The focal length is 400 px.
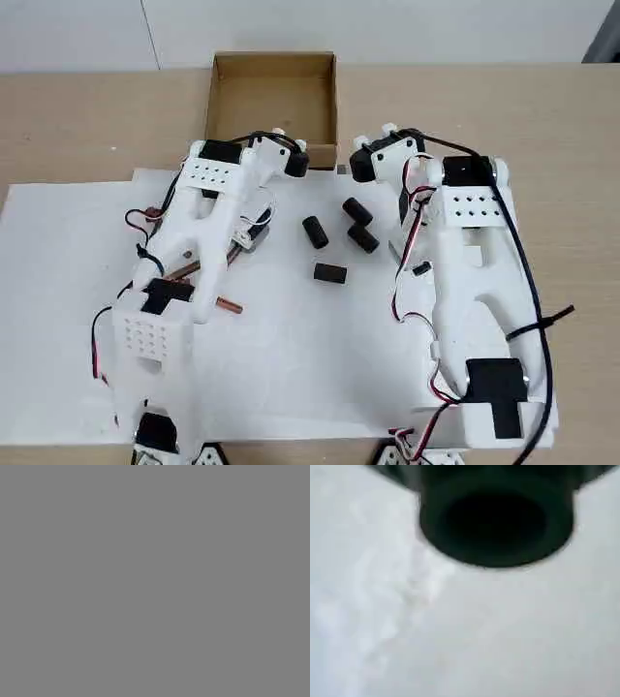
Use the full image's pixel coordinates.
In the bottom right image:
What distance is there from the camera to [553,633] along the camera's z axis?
207 mm

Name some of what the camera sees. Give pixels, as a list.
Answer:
- black sleeve (497, 520)

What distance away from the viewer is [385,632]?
0.701 feet

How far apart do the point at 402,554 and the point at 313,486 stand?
0.048 m

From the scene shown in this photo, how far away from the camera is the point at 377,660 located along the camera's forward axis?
0.220m

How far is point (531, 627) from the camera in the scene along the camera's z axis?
206 mm

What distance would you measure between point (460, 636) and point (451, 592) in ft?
0.084

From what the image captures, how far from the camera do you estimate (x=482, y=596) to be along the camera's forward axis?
0.203 m

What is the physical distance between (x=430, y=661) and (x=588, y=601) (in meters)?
0.090

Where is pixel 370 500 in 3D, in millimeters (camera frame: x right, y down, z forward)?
(-42, -36, 191)

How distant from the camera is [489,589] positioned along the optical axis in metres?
0.201

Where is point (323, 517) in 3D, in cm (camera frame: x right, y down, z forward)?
(-6.5, -2.9, 19.5)

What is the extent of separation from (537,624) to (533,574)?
28 mm

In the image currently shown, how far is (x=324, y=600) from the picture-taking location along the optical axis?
0.688ft

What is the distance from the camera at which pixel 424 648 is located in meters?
0.215
